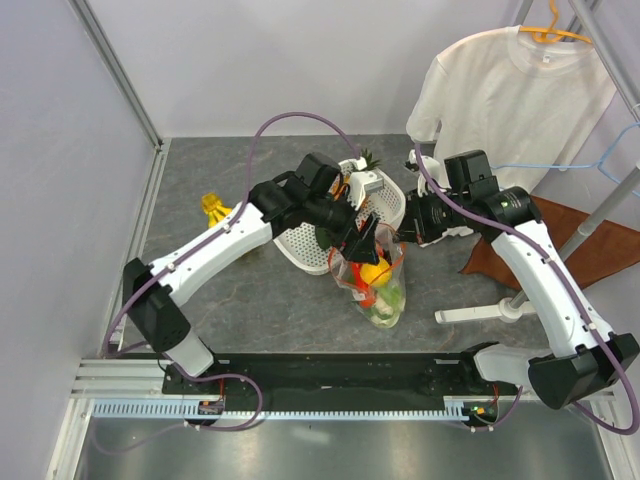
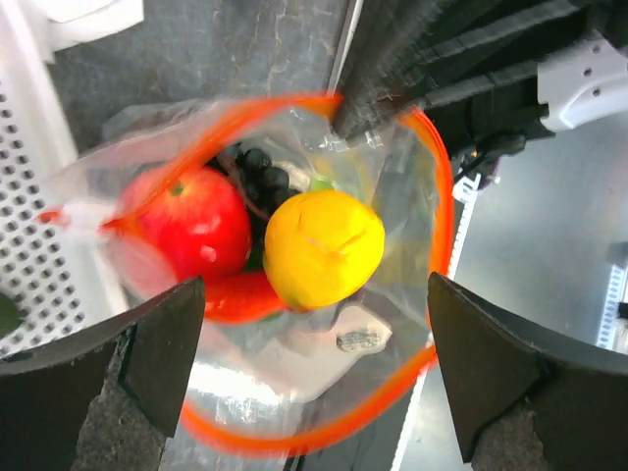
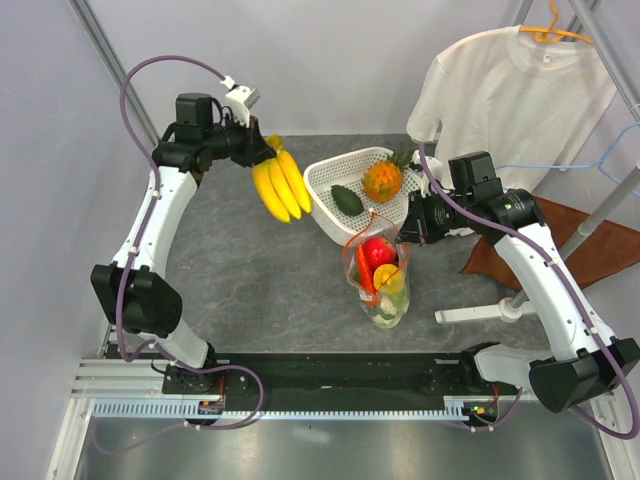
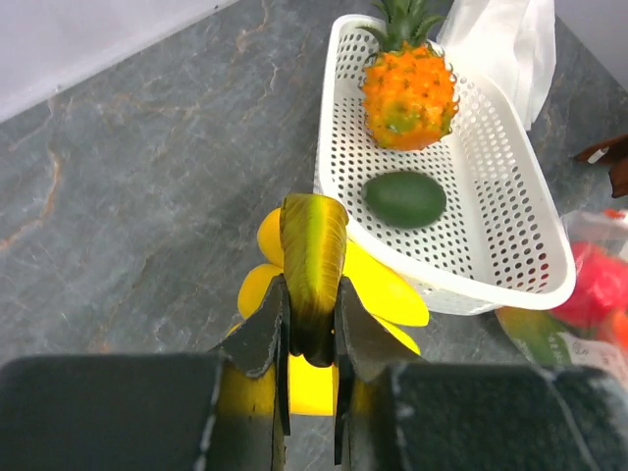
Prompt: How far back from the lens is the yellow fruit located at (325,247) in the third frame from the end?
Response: 0.188 m

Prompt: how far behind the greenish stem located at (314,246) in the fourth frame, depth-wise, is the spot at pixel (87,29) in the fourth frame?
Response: 0.290 m

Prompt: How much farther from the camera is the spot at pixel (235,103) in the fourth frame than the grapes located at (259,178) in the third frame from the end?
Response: 0.246 m

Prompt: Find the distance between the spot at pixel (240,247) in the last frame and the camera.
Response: 0.436 m

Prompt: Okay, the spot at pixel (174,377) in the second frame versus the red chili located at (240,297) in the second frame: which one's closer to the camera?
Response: The spot at pixel (174,377) in the second frame

